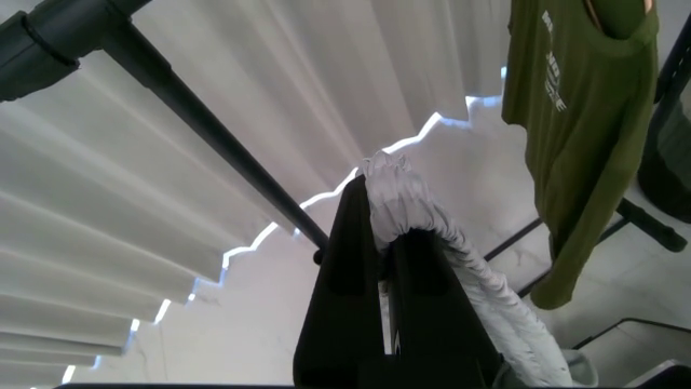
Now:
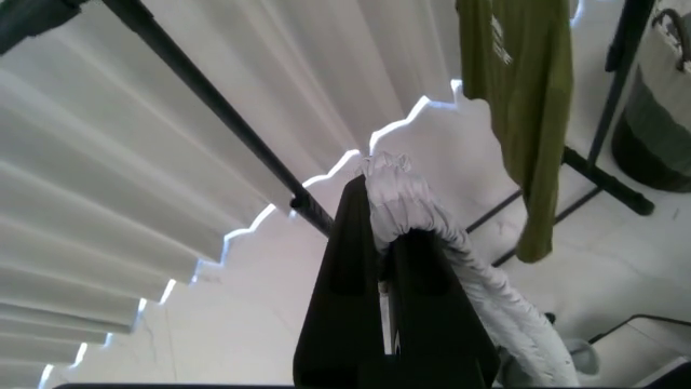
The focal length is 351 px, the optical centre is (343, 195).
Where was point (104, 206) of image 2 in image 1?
[96, 228]
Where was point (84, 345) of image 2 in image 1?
[72, 367]
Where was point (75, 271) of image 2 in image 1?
[63, 294]
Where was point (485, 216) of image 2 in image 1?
[503, 245]
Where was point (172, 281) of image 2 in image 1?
[167, 301]
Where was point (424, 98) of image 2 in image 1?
[436, 115]
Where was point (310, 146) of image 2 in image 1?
[317, 163]
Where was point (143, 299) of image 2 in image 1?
[136, 320]
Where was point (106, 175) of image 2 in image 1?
[99, 195]
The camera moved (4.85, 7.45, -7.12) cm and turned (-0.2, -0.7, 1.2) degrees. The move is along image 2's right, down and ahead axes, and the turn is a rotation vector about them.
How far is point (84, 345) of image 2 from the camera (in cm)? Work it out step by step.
Same point in image 1: (72, 367)
Lens distortion: small
Corrected for the turn = (72, 367) rotated by (0.2, 0.7, -1.2) degrees = (83, 369)
Disparity in y = 369 − 345 = 24 px
Pixels from centre = 369 − 195 = 174 px
Depth = (focal length × move down − pixels from centre × move ahead) ÷ disparity = (351 × 7.45 − 174 × (-7.12)) ÷ 24 = (2614.95 − (-1238.88)) ÷ 24 = 3853.83 ÷ 24 = 160.6 cm
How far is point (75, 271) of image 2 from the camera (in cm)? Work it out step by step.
Same point in image 1: (63, 294)
Lens distortion: small
Corrected for the turn = (63, 294) rotated by (0.2, 0.7, -1.2) degrees = (72, 297)
Disparity in y = 297 − 271 = 26 px
Pixels from centre = 297 − 195 = 102 px
Depth = (focal length × move down − pixels from centre × move ahead) ÷ disparity = (351 × 7.45 − 102 × (-7.12)) ÷ 26 = (2614.95 − (-726.24)) ÷ 26 = 3341.19 ÷ 26 = 128.5 cm
